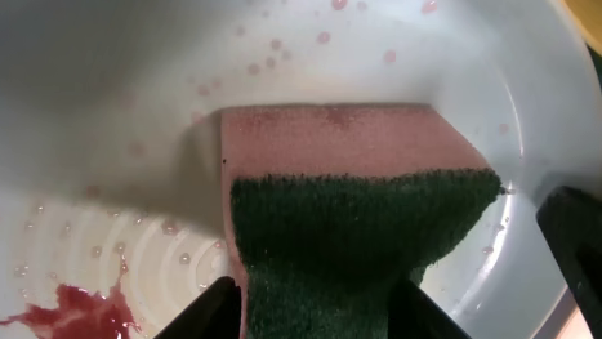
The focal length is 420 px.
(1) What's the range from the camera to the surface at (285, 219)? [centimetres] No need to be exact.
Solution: 7 centimetres
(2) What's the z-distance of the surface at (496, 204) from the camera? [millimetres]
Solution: 126 millimetres
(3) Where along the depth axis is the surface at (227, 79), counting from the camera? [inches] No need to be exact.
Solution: 4 inches
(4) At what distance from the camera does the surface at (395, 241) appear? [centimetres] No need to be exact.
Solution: 8 centimetres
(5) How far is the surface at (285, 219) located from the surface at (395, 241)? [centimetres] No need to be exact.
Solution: 2 centimetres
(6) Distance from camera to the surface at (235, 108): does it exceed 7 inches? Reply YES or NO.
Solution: NO
